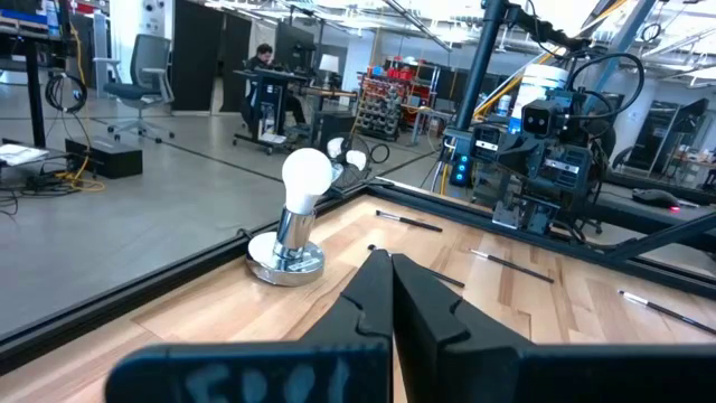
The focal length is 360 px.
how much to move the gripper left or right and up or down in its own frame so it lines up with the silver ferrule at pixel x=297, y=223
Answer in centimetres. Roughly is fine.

8 cm left, 9 cm down.

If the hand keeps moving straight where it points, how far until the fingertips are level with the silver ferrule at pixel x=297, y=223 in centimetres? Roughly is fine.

26 cm.

